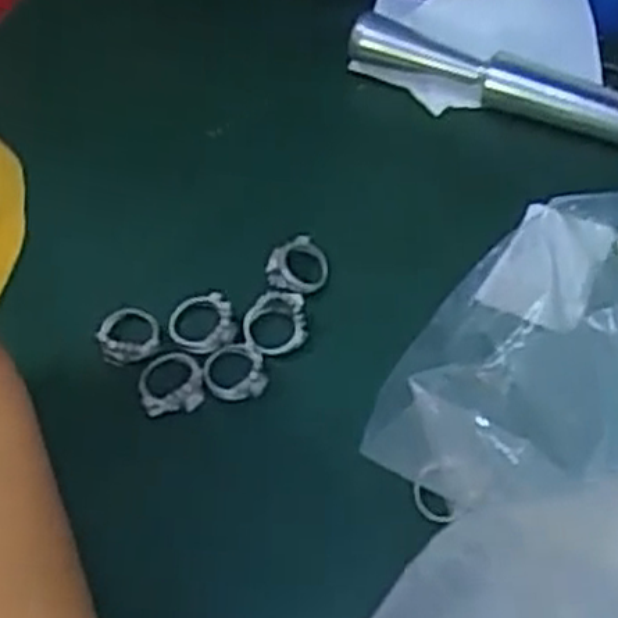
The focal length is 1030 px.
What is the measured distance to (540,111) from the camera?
1.399 feet

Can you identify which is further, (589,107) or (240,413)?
(589,107)

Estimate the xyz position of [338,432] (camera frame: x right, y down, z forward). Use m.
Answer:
(0.010, 0.041, 0.351)

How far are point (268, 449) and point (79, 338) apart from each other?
0.08 meters

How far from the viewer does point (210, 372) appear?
14.72 inches

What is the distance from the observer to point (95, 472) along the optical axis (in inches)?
13.84

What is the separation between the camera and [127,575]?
0.33 metres

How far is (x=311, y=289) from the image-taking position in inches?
15.40

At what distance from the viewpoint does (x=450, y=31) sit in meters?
0.45

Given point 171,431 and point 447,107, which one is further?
point 447,107

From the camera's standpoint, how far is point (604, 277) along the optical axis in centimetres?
29.0

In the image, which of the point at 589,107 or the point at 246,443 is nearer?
the point at 246,443

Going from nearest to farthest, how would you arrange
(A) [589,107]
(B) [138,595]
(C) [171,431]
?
(B) [138,595] → (C) [171,431] → (A) [589,107]

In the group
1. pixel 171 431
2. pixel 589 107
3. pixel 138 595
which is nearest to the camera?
pixel 138 595

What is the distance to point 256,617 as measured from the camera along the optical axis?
1.047ft

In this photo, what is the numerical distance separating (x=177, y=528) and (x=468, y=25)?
9.91 inches

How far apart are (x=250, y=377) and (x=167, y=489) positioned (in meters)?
0.05

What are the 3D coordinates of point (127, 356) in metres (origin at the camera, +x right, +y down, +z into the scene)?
(-0.064, 0.016, 0.375)

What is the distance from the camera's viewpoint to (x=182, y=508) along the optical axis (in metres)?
0.34

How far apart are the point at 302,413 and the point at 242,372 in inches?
1.04

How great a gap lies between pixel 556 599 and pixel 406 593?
37 mm

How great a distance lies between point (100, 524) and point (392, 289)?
13.9 cm

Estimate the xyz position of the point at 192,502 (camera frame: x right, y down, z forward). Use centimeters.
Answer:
(-3.7, 6.2, 34.2)
